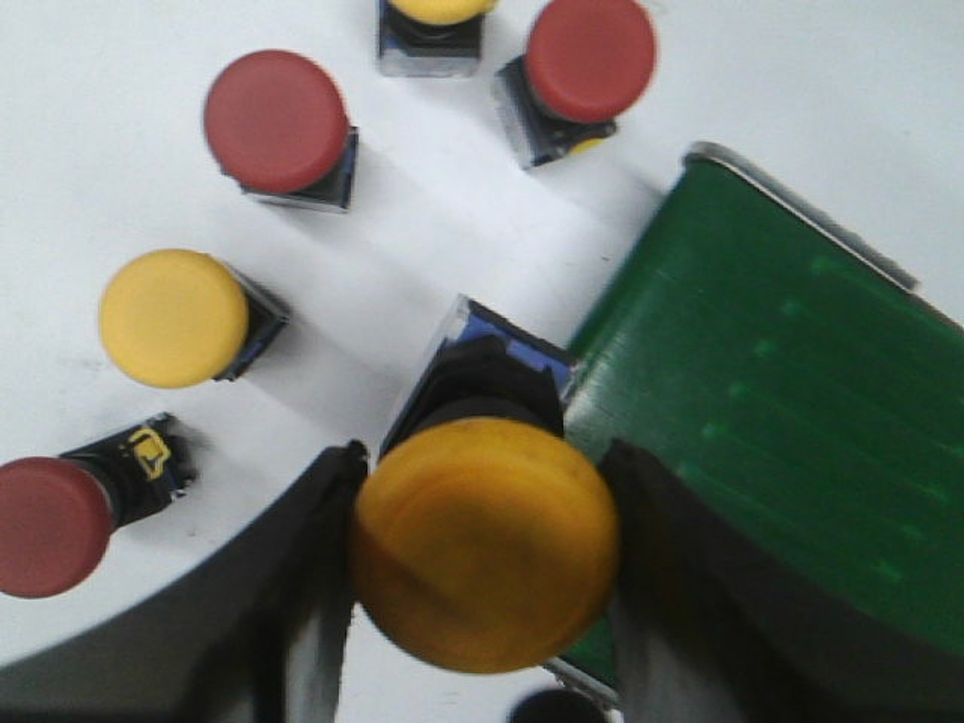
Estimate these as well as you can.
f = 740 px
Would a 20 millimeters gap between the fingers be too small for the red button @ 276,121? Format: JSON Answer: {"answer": true}
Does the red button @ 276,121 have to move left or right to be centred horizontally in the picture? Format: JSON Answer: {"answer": "right"}
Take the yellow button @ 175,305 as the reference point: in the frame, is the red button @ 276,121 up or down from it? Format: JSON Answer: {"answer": "up"}
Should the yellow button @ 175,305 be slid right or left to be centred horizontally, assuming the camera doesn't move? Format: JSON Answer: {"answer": "right"}
